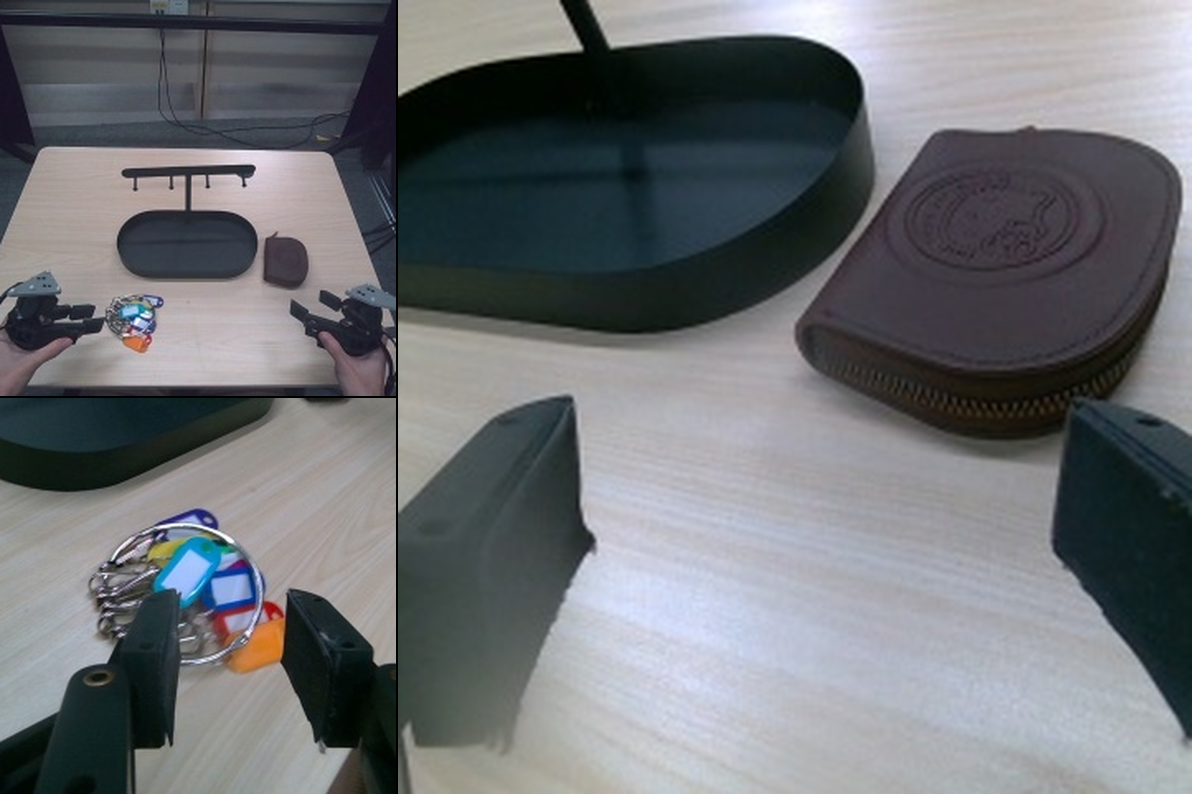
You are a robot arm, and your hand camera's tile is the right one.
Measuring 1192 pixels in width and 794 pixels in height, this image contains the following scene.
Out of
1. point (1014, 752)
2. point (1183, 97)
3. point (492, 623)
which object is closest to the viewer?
point (492, 623)

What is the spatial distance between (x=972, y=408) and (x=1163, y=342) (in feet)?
0.202

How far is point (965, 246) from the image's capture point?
206 mm

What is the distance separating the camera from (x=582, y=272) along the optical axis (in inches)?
9.40

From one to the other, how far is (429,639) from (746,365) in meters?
0.171

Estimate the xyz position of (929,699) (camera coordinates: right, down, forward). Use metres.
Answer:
(0.029, 0.065, 0.157)

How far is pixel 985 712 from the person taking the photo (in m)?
0.153

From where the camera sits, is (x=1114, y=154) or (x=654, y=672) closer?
(x=654, y=672)

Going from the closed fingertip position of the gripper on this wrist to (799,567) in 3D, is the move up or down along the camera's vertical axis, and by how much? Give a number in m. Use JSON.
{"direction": "down", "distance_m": 0.037}

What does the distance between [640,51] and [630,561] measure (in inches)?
9.96

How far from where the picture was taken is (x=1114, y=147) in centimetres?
22.0

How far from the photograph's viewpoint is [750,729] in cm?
16.1

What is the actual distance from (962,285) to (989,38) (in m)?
0.192

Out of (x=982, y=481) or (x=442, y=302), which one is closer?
(x=982, y=481)

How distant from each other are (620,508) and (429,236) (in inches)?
8.28

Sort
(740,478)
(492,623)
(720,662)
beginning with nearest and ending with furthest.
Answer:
1. (492,623)
2. (720,662)
3. (740,478)

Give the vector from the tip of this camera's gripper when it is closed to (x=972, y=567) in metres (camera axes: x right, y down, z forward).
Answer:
(0.040, 0.034, 0.061)

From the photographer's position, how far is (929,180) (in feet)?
0.756

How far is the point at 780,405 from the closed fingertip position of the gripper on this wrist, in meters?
0.108

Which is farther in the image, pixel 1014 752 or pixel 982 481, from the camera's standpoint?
pixel 982 481

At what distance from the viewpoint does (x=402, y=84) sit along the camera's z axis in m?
0.483

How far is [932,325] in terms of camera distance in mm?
190

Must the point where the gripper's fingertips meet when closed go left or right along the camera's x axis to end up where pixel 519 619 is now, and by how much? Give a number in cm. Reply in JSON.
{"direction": "left", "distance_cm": 3.2}

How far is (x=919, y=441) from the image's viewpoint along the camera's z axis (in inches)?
7.88

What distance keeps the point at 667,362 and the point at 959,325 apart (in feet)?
0.335

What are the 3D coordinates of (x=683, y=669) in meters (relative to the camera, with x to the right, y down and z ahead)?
(-0.027, 0.066, 0.173)

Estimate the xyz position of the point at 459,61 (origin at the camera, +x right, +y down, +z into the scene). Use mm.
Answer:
(-233, -233, 482)
